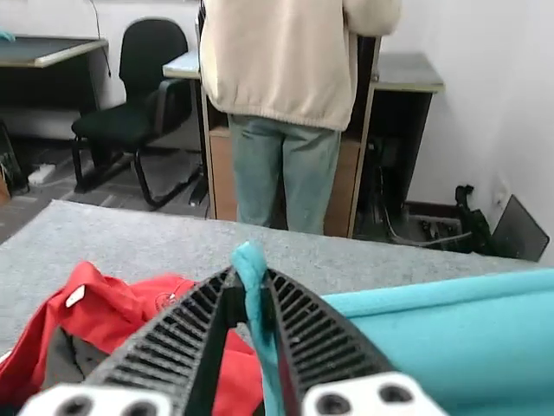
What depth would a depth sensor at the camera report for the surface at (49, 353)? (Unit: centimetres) about 33.9 cm
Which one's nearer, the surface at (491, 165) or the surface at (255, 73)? the surface at (255, 73)
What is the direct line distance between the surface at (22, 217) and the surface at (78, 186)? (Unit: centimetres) about 30.0 cm
